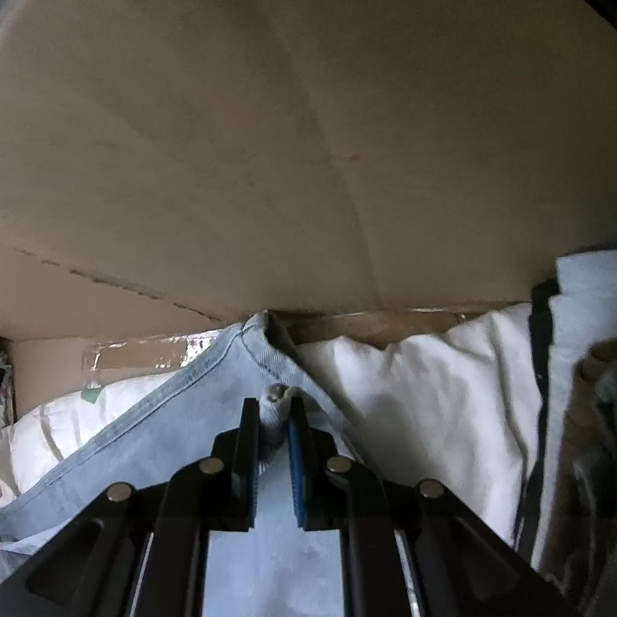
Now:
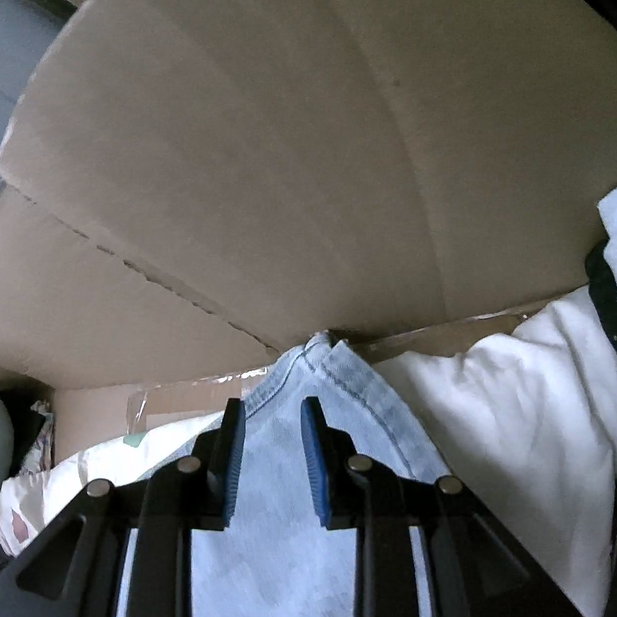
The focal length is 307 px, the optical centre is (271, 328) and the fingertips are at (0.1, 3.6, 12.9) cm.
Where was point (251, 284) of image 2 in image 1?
[198, 280]
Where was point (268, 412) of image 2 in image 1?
[211, 379]
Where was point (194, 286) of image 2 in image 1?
[139, 283]
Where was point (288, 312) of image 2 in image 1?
[230, 297]
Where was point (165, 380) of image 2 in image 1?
[115, 337]
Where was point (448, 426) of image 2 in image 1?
[371, 414]
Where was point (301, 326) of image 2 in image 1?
[241, 305]
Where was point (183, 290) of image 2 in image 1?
[128, 285]
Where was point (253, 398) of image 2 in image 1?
[198, 365]
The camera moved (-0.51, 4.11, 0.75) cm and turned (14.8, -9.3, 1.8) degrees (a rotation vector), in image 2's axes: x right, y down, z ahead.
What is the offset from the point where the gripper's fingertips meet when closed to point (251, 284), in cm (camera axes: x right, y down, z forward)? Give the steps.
Match in image 1: (198, 280)
Lens distortion: small
Without the rotation = (198, 280) rotated by (-14.8, 9.3, -1.8) degrees = (249, 362)
Shift in y = 362 − 284 = 78 px
Pixels from centre = 362 − 328 = 34 px
Depth = (focal length × move down − pixels from centre × move ahead) ÷ shift = (307 × 4.11 − 34 × 0.75) ÷ 78 = (1261.77 − 25.5) ÷ 78 = 1236.27 ÷ 78 = 15.8 cm
Right of the camera = (x − centre x) × depth ÷ focal length = (251 − 271) × 15.8 ÷ 307 = -1.0 cm
Down from the camera = (y − centre y) × depth ÷ focal length = (284 − 328) × 15.8 ÷ 307 = -2.3 cm
Offset = (right, down, depth) − fingertips = (-1.0, -2.3, 15.8) − (0.1, 3.6, 12.9) = (-1.1, -5.9, 2.9) cm
Is that point where the fingertips would close? no
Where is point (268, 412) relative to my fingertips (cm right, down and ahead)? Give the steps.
Match in image 1: (211, 379)
Lens distortion: small
Without the rotation = (211, 379) rotated by (-14.8, 9.3, -1.8) degrees = (262, 466)
Shift in y = 466 − 412 = 54 px
Pixels from centre = 466 − 328 = 138 px
Depth = (focal length × move down − pixels from centre × move ahead) ÷ shift = (307 × 4.11 − 138 × 0.75) ÷ 54 = (1261.77 − 103.5) ÷ 54 = 1158.27 ÷ 54 = 21.4 cm
Right of the camera = (x − centre x) × depth ÷ focal length = (268 − 271) × 21.4 ÷ 307 = -0.2 cm
Down from the camera = (y − centre y) × depth ÷ focal length = (412 − 328) × 21.4 ÷ 307 = 5.9 cm
Offset = (right, down, depth) − fingertips = (-0.2, 5.9, 21.4) − (0.1, 3.6, 12.9) = (-0.3, 2.3, 8.5) cm
Is that point where the fingertips would close? no
